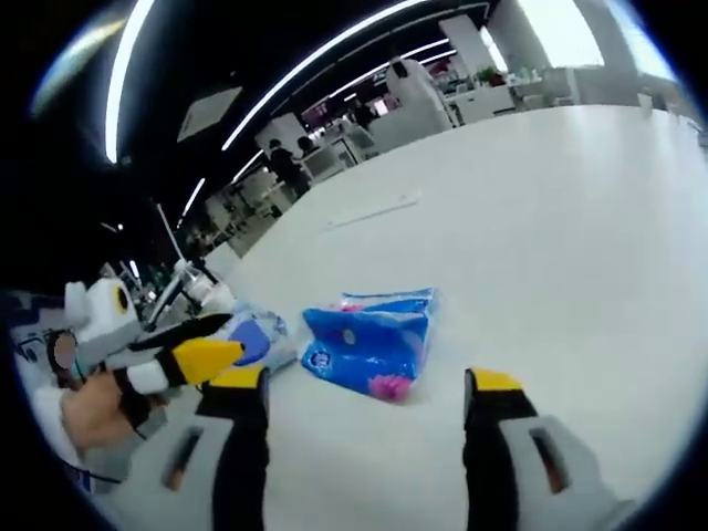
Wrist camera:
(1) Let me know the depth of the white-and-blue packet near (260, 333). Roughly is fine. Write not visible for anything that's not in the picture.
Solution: Estimated at 13in.
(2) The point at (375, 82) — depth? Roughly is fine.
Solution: Approximately 97in.
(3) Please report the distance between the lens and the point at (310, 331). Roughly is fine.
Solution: 11in from the camera.
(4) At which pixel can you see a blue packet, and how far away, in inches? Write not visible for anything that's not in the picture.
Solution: (371, 340), 8in
